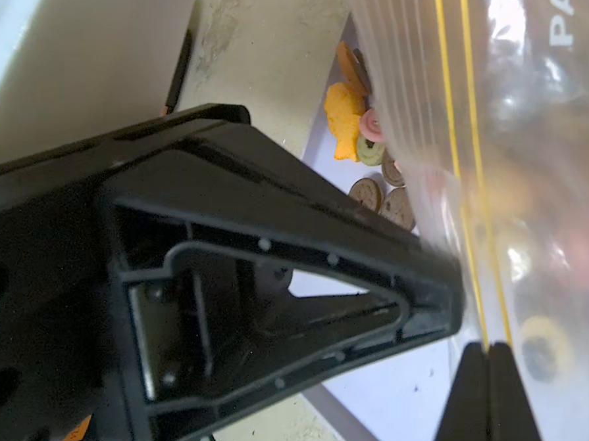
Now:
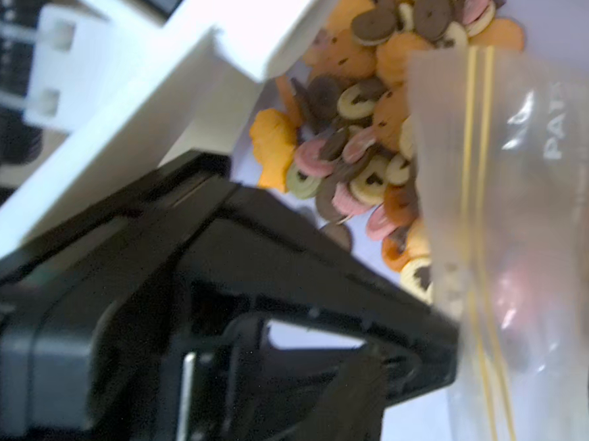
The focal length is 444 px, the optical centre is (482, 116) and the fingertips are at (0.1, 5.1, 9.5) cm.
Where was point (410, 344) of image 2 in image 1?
[394, 284]
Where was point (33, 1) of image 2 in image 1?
out of view
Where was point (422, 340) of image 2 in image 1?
[406, 278]
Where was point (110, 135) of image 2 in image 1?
[14, 53]
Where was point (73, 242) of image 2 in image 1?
[10, 171]
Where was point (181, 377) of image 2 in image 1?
[131, 311]
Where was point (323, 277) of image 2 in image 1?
[282, 206]
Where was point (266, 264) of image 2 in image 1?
[211, 192]
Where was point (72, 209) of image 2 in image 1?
[23, 143]
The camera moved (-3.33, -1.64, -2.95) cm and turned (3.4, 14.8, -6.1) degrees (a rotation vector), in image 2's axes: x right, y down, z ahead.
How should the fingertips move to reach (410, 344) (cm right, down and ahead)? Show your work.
In image 1: (394, 284)
Lens distortion: small
With the camera's turn undone = (394, 284) rotated by (-3.4, -14.8, 6.1) degrees = (239, 315)
Parallax in x = 239 - 410 = -171 px
Pixels from centre = 239 - 482 = -243 px
Depth = (focal length * move right - pixels from centre * move ahead) / parallax = (444 * (-3.33) - (-243) * (-2.95)) / (-171) = (-1478.52 - 716.85) / (-171) = -2195.37 / (-171) = 12.8 cm
Right of the camera: about -2.1 cm
Down from the camera: about 6.2 cm
From the fingertips = (right, down, depth) - fingertips = (-2.1, 6.2, 12.8) - (0.1, 5.1, 9.5) = (-2.2, 1.1, 3.3) cm
Between the fingers? no
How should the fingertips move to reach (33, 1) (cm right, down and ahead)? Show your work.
In image 1: out of view, so can't triangulate
Depth by eye: about 10.2 cm
Right of the camera: about -10.4 cm
Down from the camera: about -2.5 cm
From the fingertips = (right, down, depth) - fingertips = (-10.4, -2.5, 10.2) - (0.1, 5.1, 9.5) = (-10.5, -7.6, 0.7) cm
Between the fingers? no
